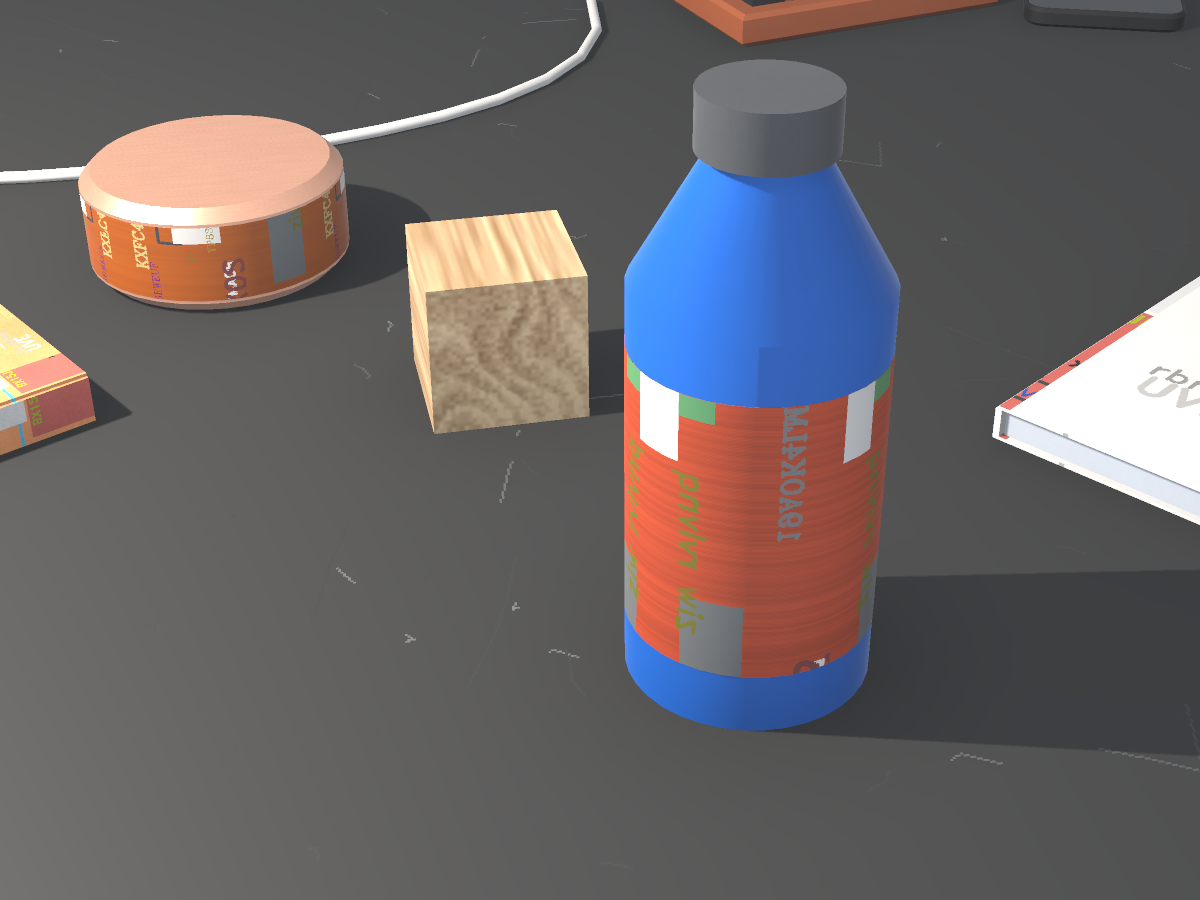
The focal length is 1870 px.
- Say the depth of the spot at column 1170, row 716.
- It's 419 mm away.
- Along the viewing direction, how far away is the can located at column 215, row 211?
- Looks like 574 mm.
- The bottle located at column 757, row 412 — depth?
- Looks like 373 mm.
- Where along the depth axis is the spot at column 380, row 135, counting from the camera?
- 712 mm or so.
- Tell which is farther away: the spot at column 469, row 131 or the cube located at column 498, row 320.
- The spot at column 469, row 131 is further away.
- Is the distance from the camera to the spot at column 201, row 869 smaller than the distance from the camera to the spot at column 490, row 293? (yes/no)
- yes
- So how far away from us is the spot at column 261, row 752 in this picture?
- Somewhere near 411 mm.
